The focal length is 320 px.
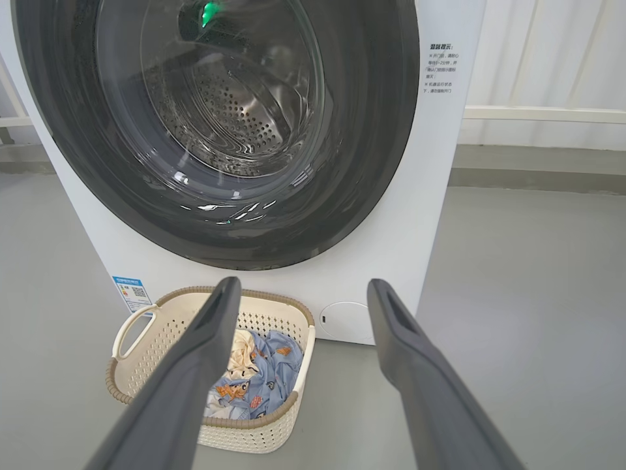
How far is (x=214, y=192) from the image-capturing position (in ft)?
1.52

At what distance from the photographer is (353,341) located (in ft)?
1.92

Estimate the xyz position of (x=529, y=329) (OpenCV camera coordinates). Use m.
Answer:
(0.409, 0.179, 0.627)

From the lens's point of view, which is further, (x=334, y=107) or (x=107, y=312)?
(x=107, y=312)

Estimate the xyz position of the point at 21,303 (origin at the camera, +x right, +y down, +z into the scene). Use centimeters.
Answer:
(-69.2, 16.3, 70.8)

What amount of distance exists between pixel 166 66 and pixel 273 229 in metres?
0.26

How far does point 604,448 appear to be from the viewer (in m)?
0.45

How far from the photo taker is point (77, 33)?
34.7cm

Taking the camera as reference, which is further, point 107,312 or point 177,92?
point 107,312

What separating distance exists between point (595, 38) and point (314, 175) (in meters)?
1.11

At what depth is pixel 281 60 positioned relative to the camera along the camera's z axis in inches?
15.11

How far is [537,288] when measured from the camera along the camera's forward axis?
0.72 metres

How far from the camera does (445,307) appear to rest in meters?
0.68

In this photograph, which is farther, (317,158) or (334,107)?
(317,158)

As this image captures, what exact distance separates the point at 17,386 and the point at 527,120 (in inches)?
60.04

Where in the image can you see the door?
[372, 163]

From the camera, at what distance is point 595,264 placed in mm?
779

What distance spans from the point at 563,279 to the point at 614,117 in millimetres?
672
